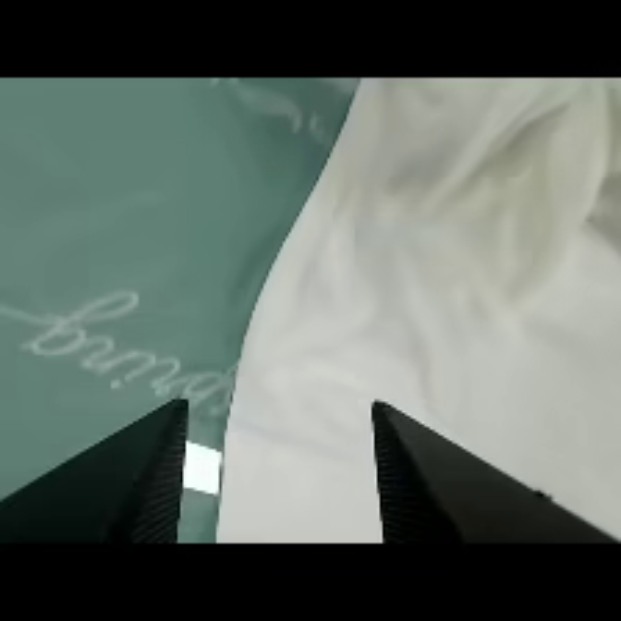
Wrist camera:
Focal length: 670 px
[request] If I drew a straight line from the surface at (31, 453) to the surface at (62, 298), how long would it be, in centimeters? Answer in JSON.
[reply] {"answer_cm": 7.0}
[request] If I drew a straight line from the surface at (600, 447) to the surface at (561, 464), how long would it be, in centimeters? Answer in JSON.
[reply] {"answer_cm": 3.0}
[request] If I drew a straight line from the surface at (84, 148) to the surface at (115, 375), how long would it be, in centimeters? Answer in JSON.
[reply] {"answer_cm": 9.2}
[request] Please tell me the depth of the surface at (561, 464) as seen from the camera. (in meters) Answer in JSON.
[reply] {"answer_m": 0.408}
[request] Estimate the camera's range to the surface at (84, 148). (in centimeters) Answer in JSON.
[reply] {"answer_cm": 22.8}
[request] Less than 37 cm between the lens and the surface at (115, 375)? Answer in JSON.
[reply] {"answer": true}
